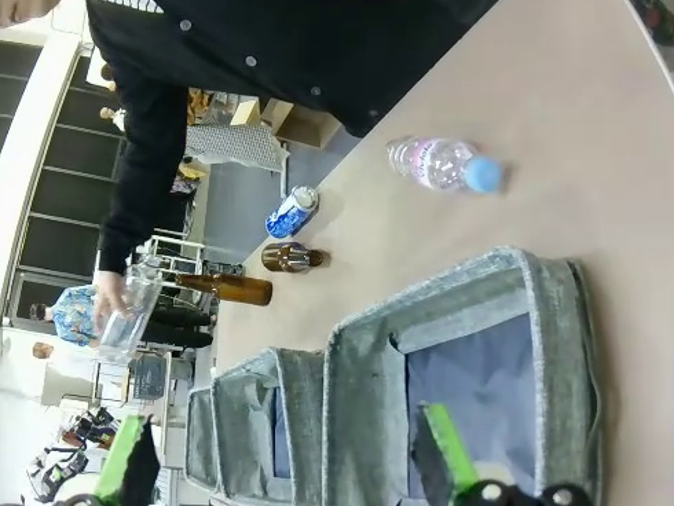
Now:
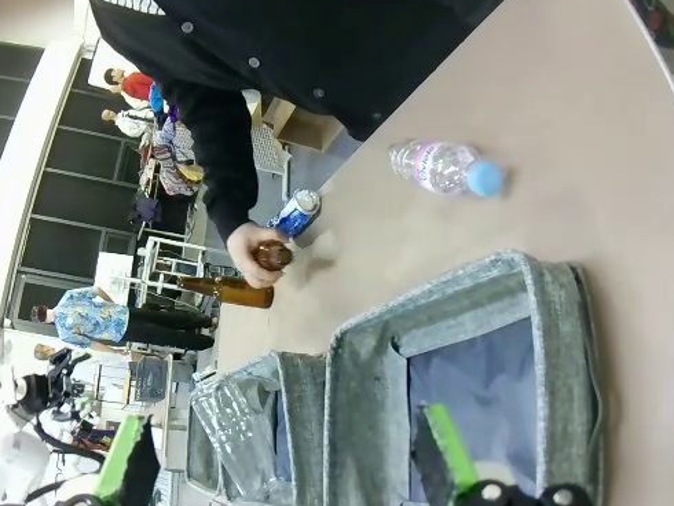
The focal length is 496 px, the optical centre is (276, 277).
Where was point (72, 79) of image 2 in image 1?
[70, 77]
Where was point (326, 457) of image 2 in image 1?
[325, 453]
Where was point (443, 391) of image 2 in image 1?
[442, 387]
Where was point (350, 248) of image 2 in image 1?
[348, 244]
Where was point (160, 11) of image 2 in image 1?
[158, 9]
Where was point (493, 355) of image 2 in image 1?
[491, 351]
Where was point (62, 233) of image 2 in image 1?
[61, 231]
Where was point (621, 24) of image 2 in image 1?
[619, 20]
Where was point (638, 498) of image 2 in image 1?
[637, 494]
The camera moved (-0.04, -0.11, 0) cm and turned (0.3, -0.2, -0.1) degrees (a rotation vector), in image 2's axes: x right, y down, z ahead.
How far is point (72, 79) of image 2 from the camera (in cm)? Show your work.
Match in image 1: (70, 77)
Lens distortion: too large to triangulate
Depth ≈ 624.9 cm
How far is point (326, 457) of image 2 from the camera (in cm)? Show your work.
Match in image 1: (325, 453)
Lens distortion: too large to triangulate
Depth ≈ 49.9 cm
